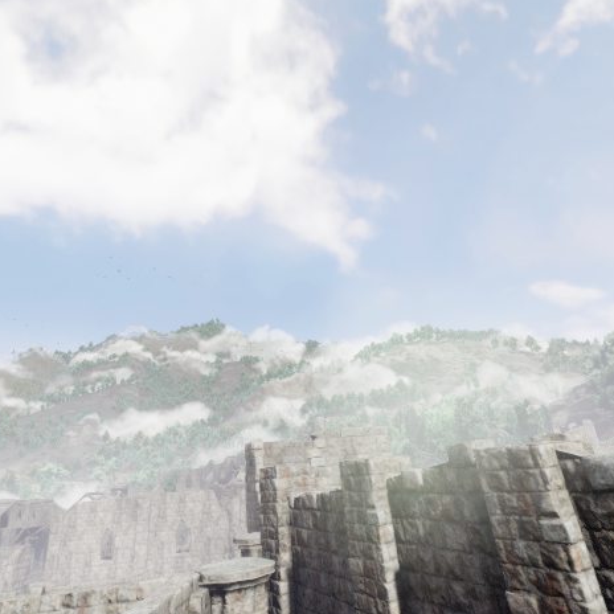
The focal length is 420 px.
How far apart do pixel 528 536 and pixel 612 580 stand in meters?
1.08

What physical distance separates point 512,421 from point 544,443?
64208 millimetres

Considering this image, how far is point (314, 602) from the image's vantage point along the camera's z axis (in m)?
12.1

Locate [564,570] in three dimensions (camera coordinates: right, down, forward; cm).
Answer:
(368, 374, 620)

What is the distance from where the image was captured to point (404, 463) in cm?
1054

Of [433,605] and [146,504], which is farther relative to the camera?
[146,504]

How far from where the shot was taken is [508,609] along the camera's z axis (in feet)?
23.9

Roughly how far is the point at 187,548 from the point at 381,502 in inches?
2156

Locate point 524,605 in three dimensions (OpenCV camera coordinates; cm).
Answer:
(330, 448, 664)

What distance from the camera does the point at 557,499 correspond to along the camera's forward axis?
639cm

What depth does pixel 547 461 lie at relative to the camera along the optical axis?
660 centimetres

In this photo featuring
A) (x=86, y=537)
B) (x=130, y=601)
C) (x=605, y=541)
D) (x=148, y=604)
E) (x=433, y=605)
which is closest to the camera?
(x=605, y=541)

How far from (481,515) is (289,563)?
7.56 meters

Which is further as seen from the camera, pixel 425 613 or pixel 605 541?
pixel 425 613

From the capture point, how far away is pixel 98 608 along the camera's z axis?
12.1 m

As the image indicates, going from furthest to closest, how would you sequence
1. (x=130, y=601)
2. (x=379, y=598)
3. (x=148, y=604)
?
(x=130, y=601) → (x=148, y=604) → (x=379, y=598)

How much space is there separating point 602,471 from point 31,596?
46.3 ft

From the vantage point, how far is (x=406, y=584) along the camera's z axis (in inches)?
364

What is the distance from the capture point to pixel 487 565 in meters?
7.67

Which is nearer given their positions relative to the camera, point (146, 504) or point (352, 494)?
point (352, 494)

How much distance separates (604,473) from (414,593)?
493 cm

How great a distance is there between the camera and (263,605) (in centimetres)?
1287

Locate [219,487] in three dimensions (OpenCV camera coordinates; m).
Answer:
(-15.74, 33.05, 81.90)
